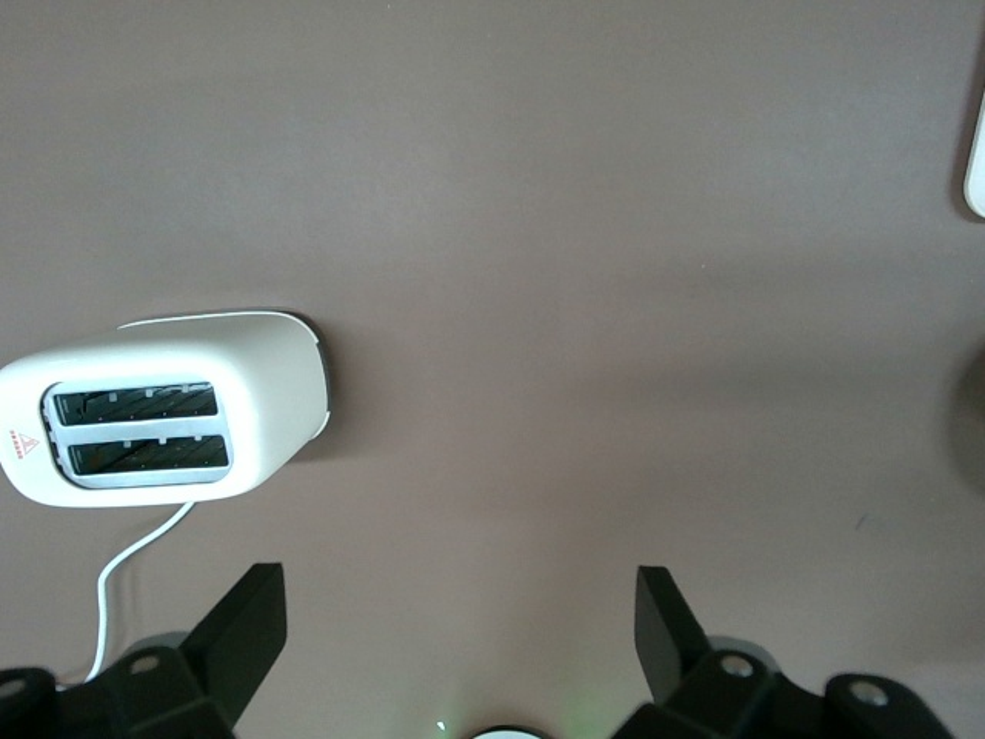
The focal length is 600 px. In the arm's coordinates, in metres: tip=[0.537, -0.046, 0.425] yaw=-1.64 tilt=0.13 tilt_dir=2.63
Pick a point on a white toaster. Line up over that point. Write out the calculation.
White toaster: pixel (170, 405)
Going straight down, the gripper lands at: (510, 350)
Offset right in the picture ≈ -0.283 m
Offset up in the picture ≈ -0.026 m
Picture right, in the arm's axes = (cos(yaw), sin(yaw)) = (cos(-1.64), sin(-1.64)) = (-0.069, -0.998)
Picture up, in the arm's axes = (-sin(yaw), cos(yaw)) = (0.998, -0.069)
Move = offset right · picture right + offset up · picture up = -0.283 · (-0.069, -0.998) + (-0.026) · (0.998, -0.069) = (-0.006, 0.284) m
New position = tip + move = (0.537, -0.046) + (-0.006, 0.284) = (0.531, 0.238) m
Length of the move = √((-0.006)² + 0.284²) = 0.284 m
Lined up to begin with (within 0.02 m)? 0.284 ≥ 0.02, so no
